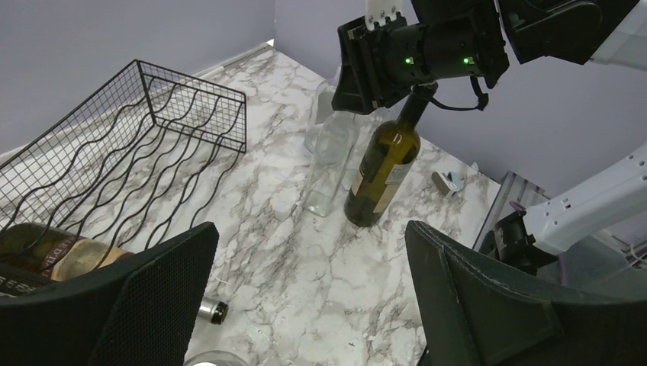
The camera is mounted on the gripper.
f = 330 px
jaw tip to the wine bottle seen at 41,249 distance - 0.430 m
